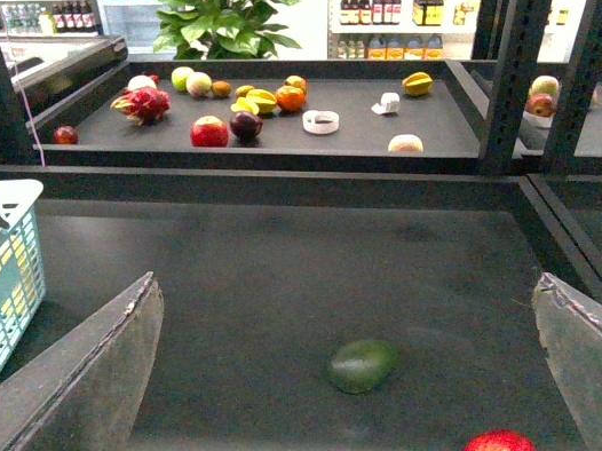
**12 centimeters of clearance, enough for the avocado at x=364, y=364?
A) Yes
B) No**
A

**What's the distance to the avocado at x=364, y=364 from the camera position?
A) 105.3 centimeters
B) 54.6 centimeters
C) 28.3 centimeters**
B

